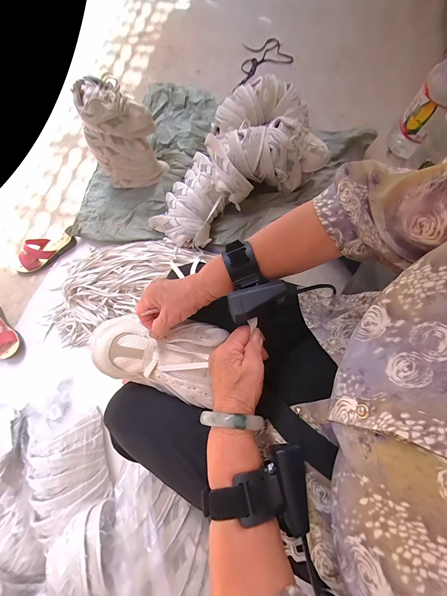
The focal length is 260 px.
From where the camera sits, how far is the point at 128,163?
943 mm

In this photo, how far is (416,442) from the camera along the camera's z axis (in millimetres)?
160

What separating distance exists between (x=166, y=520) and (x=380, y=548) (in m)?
0.600

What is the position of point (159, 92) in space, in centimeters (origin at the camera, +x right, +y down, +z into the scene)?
(-27.6, -88.4, 112.1)

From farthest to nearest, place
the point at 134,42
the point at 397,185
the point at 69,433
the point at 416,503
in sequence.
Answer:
1. the point at 134,42
2. the point at 69,433
3. the point at 397,185
4. the point at 416,503

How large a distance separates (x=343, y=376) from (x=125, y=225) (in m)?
0.896

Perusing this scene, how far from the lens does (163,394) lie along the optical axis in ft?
1.291

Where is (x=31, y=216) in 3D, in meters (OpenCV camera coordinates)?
(-0.782, -0.329, 1.056)

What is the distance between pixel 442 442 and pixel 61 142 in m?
1.565

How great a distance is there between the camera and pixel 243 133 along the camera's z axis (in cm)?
79.0

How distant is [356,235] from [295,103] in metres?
0.972

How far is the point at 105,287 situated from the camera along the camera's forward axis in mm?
824

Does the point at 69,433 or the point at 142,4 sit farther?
the point at 142,4

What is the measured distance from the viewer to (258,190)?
0.988m

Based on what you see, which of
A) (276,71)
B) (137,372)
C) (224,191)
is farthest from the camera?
(276,71)

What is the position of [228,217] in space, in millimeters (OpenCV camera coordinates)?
(17, -299, 970)

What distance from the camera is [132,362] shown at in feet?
1.214

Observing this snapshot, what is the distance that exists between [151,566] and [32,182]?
53.36 inches

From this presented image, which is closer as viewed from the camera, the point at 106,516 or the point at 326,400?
the point at 326,400

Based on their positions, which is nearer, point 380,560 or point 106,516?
point 380,560

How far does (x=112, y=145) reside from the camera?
0.878 metres

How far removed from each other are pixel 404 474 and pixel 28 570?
864mm

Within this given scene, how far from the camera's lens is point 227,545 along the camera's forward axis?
0.202m
